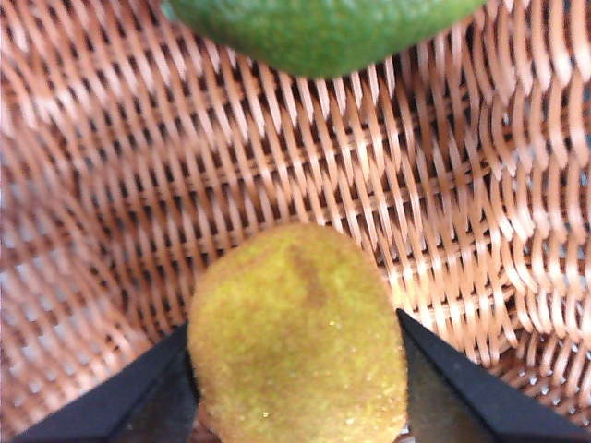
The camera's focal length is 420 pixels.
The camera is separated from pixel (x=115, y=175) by 0.138 meters.
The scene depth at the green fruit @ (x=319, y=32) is 0.090 meters.
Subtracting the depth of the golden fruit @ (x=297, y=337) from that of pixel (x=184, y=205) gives 0.054 meters.
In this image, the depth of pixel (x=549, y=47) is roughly 0.102 meters.
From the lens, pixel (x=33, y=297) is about 0.123 meters away.
